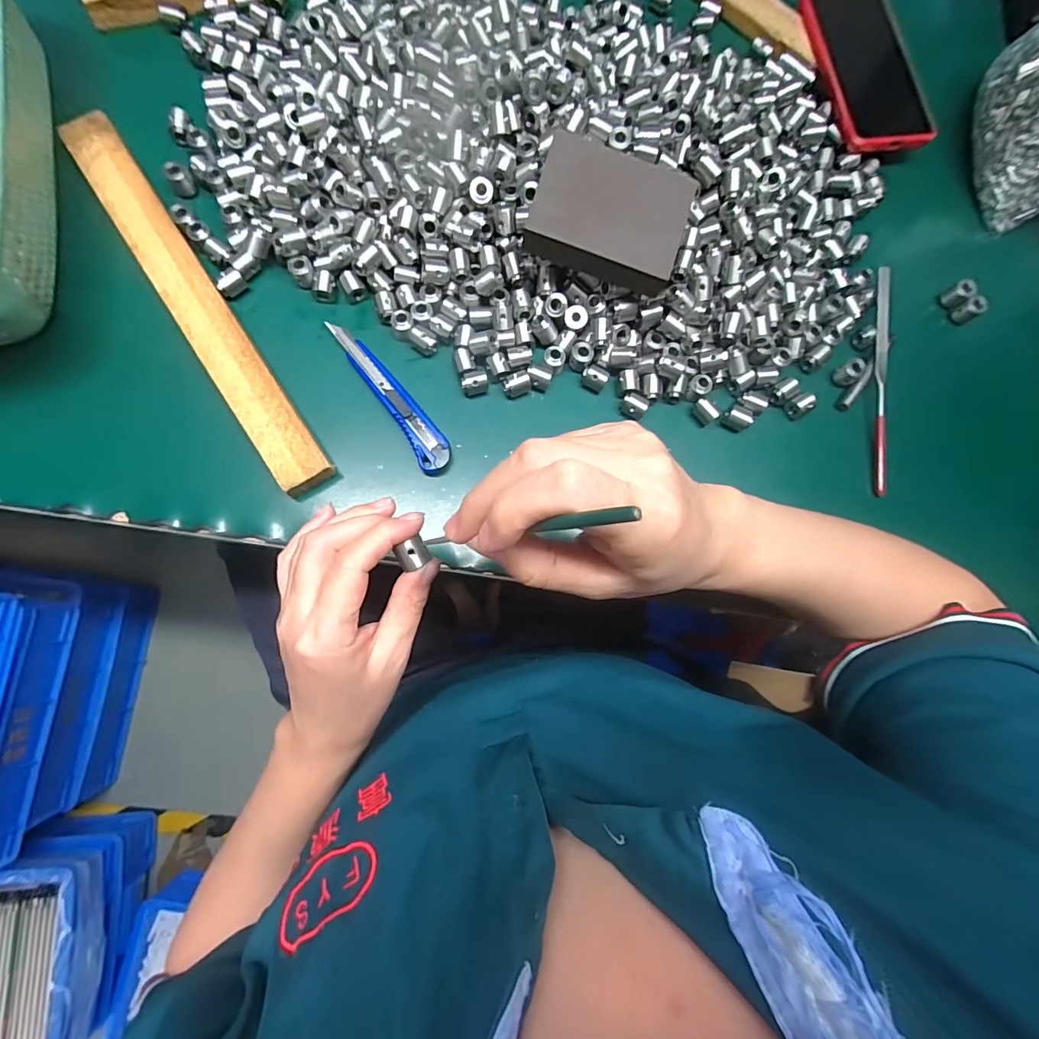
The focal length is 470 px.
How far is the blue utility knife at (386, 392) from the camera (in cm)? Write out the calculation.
Opposite edges: (339, 326), (439, 473)
Real span across the line of sight ≈ 12.7 cm
Apparent span = √((439 − 339)² + (473 − 326)²) = 178 px
Distance = focal length × real span / apparent span = 470 × 12.7 / 178 = 33.5 cm
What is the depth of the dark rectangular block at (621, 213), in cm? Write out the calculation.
Opposite edges: (536, 189), (682, 240)
Real span across the line of sight ≈ 10.2 cm
Apparent span = √((682 − 536)² + (240 − 189)²) = 155 px
Distance = focal length × real span / apparent span = 470 × 10.2 / 155 = 30.9 cm
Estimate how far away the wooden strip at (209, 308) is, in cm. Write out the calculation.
Opposite edges: (73, 118), (312, 486)
Real span across the line of sight ≈ 31.0 cm
Apparent span = √((312 − 73)² + (486 − 118)²) = 439 px
Distance = focal length × real span / apparent span = 470 × 31.0 / 439 = 33.2 cm
